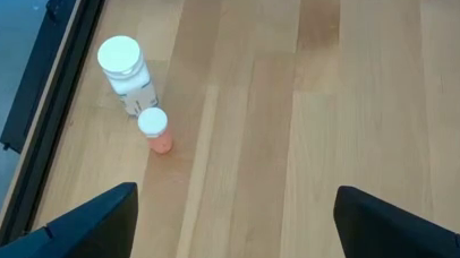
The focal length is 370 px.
Relative to the gripper, the pink bottle seen at x=152, y=118 is on the left.
The Euclidean distance from the gripper fingertips to the white bottle seen at x=122, y=61 is 24.9 centimeters.
The approach-axis offset between the TCP and the pink bottle seen at x=152, y=118 is 21.8 centimeters.
